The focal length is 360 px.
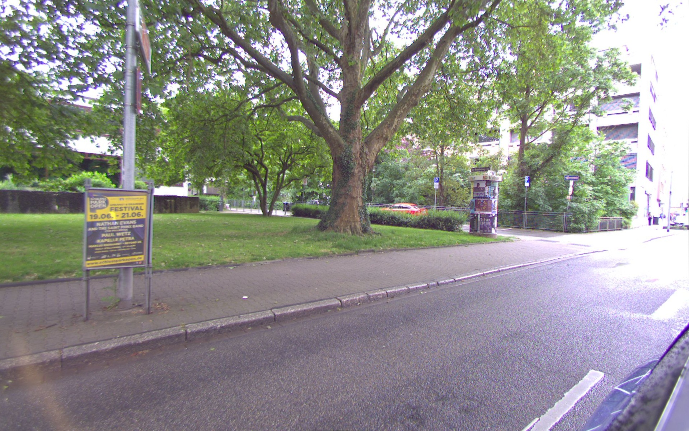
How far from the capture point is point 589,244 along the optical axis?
15.9 m

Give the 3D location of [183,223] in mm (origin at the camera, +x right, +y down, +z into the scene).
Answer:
(-6802, 510, 15489)

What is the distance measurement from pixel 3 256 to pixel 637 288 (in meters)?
12.2

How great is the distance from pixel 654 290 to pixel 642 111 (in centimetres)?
4108

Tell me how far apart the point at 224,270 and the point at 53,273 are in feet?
8.95

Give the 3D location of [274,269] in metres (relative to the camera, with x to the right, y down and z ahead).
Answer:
(-1.36, 1.15, 7.41)

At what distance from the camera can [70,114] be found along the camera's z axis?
36.0ft

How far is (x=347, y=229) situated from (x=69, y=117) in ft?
31.3

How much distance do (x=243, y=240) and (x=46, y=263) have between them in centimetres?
477

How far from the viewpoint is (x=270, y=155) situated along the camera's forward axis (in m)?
31.2

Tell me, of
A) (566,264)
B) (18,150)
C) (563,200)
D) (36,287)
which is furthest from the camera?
(563,200)

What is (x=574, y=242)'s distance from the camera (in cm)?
1603

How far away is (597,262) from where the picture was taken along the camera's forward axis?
10.7 meters

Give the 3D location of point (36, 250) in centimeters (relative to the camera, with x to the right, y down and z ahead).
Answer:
(-623, 78, 732)

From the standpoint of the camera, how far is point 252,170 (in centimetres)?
2531

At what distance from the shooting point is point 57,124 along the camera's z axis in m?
11.7

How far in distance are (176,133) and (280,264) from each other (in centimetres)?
1273

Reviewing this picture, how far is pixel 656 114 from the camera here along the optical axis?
145 ft

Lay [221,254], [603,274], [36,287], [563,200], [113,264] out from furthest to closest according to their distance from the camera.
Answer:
[563,200] → [603,274] → [221,254] → [36,287] → [113,264]

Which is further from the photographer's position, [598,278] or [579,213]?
[579,213]

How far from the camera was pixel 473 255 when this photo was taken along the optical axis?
35.5 feet

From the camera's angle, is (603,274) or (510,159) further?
(510,159)
